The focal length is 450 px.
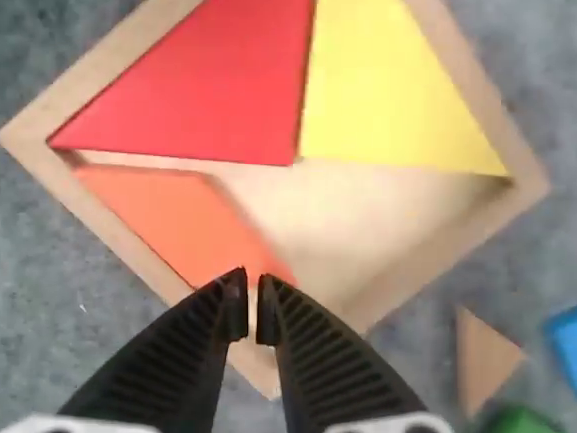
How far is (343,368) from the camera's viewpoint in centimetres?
9.2

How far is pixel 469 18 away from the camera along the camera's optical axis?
141mm

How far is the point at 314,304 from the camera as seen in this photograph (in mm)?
113

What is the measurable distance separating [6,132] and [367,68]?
10.2 centimetres

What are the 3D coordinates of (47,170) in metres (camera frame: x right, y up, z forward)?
(-0.069, 0.013, 0.127)

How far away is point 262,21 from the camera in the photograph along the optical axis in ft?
0.399

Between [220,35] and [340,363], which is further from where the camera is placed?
[220,35]

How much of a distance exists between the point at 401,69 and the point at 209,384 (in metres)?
0.099

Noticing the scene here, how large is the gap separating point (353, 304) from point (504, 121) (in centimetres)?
7.6

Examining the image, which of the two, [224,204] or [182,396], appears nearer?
[182,396]

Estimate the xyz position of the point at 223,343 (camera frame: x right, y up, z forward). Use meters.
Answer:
(-0.015, -0.030, 0.108)

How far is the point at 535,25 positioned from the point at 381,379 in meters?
0.122

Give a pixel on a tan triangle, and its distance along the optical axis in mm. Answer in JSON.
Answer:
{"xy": [486, 357], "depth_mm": 183}

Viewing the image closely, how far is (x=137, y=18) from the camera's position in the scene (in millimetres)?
118

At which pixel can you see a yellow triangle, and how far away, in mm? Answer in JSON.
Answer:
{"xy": [386, 103], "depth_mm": 134}

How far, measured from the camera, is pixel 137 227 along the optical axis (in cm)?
13.6

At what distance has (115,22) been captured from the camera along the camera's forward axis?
12.6 cm

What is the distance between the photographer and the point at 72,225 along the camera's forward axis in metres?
0.142
